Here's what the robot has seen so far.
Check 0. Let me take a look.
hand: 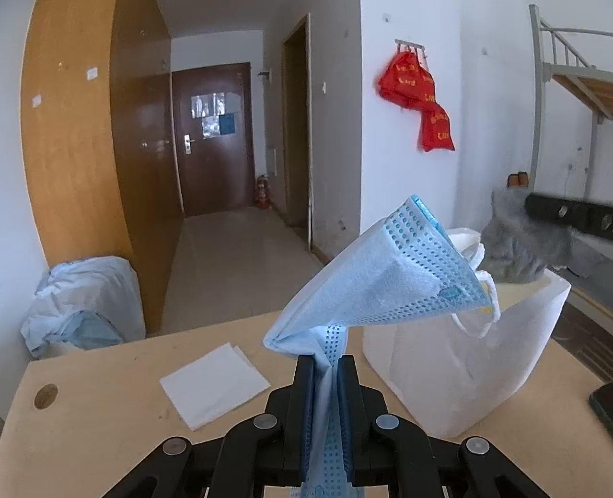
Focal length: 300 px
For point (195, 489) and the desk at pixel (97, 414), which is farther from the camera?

desk at pixel (97, 414)

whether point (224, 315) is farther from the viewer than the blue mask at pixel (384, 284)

Yep

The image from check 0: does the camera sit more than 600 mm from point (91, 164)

Yep

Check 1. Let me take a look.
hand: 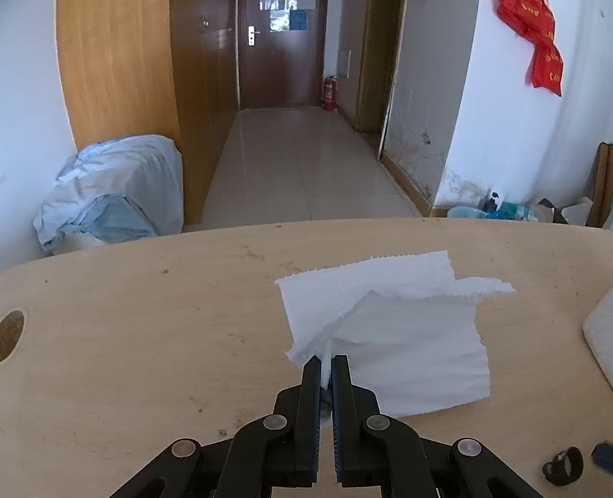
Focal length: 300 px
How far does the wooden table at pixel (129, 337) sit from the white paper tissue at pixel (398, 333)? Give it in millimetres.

165

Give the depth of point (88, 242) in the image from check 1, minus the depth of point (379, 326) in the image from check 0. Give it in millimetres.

549

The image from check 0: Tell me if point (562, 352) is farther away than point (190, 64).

Nope

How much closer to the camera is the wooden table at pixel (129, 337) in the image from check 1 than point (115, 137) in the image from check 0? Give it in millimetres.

1038

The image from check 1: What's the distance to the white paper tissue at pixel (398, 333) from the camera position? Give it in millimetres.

124

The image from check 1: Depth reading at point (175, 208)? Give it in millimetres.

1211

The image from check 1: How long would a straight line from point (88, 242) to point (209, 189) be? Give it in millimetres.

1025

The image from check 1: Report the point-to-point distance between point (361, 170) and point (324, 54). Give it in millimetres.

2100

